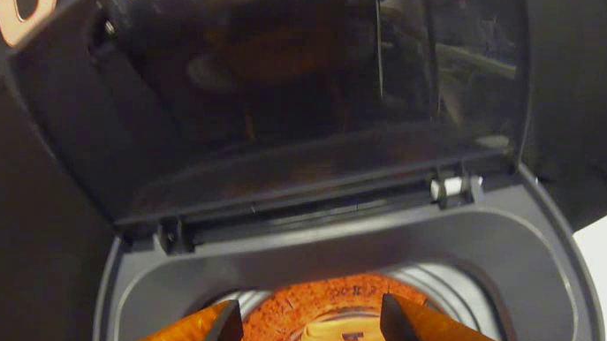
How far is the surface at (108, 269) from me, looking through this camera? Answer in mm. 201
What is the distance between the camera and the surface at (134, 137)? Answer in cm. 18.4
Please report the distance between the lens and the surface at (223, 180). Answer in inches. 7.9
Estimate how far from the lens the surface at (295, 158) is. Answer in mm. 194
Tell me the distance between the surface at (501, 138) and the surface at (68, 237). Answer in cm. 37.6
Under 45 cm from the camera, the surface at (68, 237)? Yes.
